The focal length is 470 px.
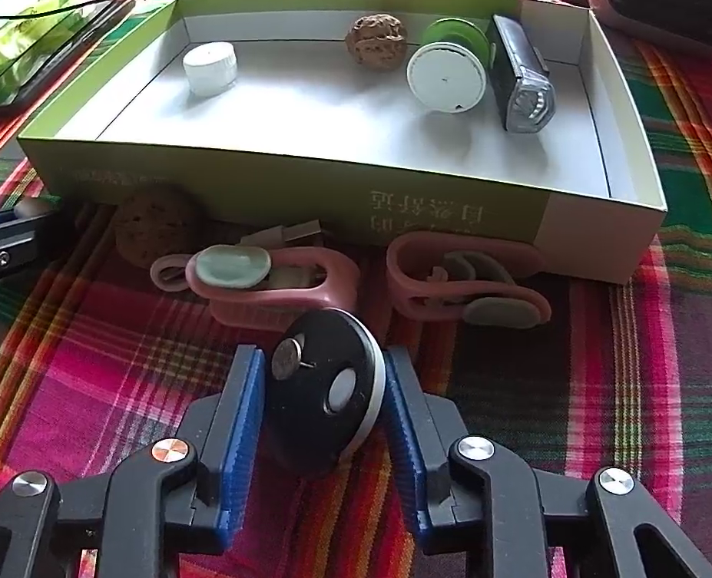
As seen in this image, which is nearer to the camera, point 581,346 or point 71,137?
point 581,346

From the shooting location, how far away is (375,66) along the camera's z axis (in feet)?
0.69

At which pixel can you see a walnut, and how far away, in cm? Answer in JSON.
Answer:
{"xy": [378, 40], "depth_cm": 19.6}

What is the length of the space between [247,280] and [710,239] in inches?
6.78

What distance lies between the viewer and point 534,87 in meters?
0.16

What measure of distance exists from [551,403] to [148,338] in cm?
12.4

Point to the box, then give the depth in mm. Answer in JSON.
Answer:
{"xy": [289, 187], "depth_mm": 138}

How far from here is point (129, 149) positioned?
143 millimetres

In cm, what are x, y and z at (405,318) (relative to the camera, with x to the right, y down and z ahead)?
(1.5, 0.9, 14.1)

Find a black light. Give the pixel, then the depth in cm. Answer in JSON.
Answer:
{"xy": [524, 87], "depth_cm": 16.4}

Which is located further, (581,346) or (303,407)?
(581,346)

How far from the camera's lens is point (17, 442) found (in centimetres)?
12.1

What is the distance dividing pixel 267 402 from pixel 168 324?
0.05m

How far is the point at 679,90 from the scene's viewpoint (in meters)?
0.20

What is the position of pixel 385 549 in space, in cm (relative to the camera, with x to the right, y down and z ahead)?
(0.8, 6.5, 10.5)

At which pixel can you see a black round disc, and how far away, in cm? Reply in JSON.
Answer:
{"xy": [328, 394], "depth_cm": 10.2}

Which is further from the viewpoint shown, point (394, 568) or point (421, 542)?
point (394, 568)

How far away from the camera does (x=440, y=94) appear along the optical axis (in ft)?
0.61

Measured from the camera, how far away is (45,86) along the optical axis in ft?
0.83

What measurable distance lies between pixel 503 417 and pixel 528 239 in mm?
51

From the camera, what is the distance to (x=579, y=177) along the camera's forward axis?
166 millimetres

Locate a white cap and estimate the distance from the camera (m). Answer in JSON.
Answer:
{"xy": [210, 68], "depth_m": 0.204}
